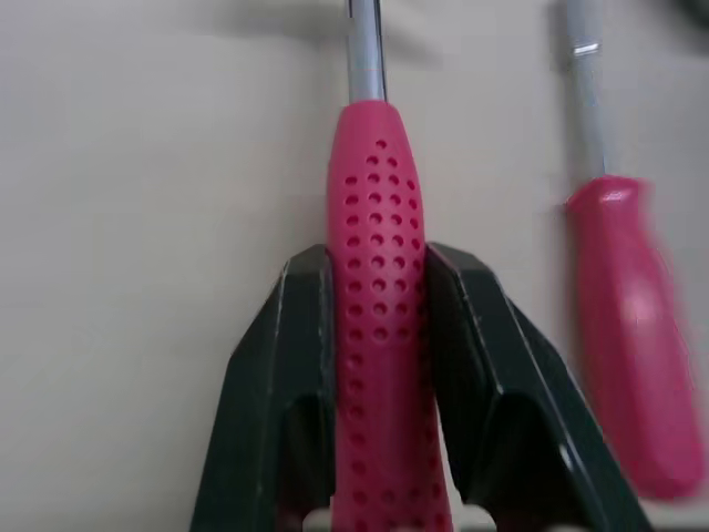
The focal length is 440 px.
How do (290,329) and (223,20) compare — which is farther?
(223,20)

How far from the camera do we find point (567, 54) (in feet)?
0.49

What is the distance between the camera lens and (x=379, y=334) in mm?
79

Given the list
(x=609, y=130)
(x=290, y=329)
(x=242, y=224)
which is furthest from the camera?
(x=609, y=130)

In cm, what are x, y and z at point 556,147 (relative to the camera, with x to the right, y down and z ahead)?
(6.4, -3.7, 13.6)

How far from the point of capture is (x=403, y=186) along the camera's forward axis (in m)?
0.09

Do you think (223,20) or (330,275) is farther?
(223,20)

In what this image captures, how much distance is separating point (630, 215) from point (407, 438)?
98 millimetres

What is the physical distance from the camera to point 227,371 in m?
0.06

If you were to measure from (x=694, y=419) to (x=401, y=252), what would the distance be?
0.285 feet

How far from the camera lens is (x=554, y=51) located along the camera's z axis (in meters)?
0.15

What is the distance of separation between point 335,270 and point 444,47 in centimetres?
9.9

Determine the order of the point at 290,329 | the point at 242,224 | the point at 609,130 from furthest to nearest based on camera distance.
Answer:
the point at 609,130, the point at 242,224, the point at 290,329

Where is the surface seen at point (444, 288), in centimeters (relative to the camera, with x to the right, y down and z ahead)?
(1.5, 0.4, 7.4)

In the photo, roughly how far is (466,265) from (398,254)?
0.047ft

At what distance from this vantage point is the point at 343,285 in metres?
0.08

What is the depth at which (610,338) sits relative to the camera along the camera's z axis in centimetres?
11.4

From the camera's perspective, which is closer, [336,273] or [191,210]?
[336,273]

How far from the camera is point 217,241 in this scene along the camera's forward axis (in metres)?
0.11

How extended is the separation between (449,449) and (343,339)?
0.03 m

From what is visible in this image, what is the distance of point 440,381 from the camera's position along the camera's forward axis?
0.245 feet

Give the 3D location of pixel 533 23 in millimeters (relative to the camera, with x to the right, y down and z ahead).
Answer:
(64, -86, 153)

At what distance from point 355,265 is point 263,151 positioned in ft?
0.18
